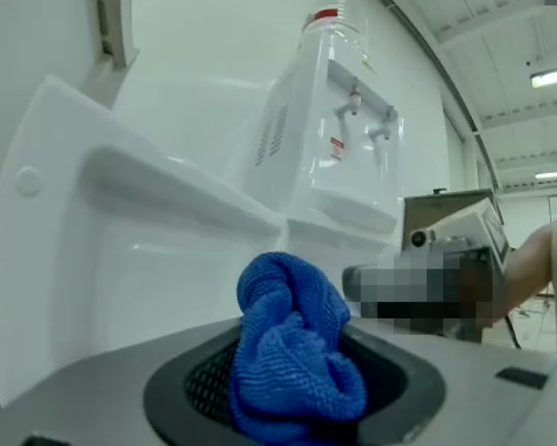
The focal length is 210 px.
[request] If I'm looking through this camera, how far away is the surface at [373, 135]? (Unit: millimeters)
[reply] 437 millimeters
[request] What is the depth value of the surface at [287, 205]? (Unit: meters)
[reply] 0.301 meters
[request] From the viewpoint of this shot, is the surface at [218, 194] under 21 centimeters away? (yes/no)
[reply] yes
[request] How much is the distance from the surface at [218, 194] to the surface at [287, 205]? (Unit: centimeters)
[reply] 15.1 centimeters
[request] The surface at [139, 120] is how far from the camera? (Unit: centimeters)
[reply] 47.3 centimeters
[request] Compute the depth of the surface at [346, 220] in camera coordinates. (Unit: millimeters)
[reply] 335 millimeters
